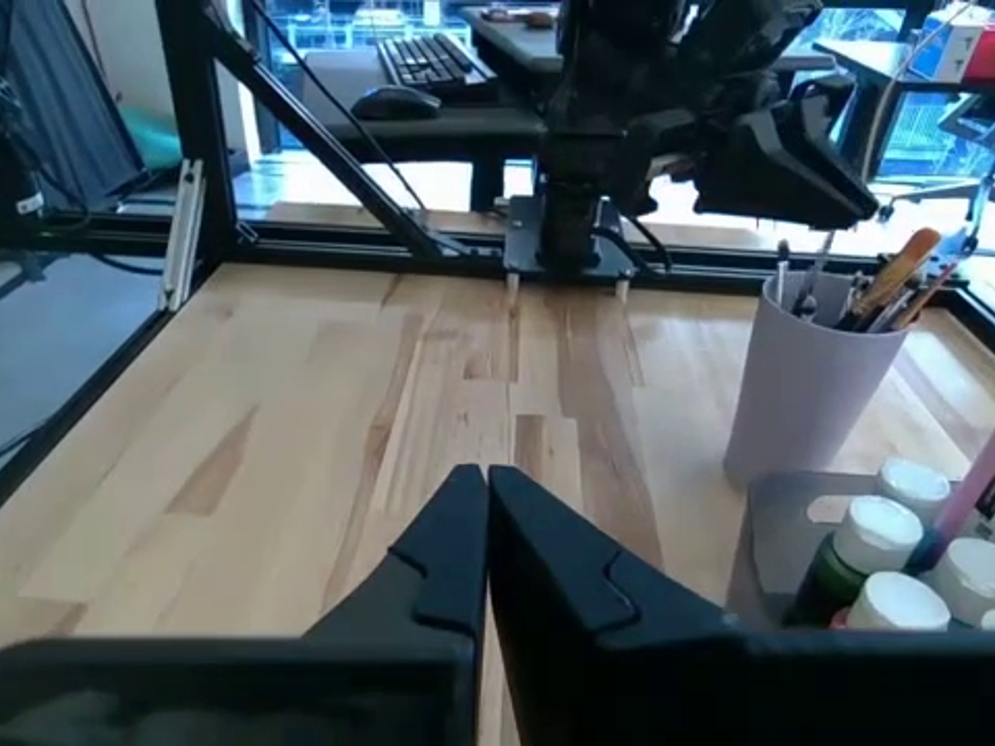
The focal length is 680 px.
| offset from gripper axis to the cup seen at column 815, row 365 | right: 7.7 inches, then down: 2.7 inches |
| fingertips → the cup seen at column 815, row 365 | 12.6 inches |
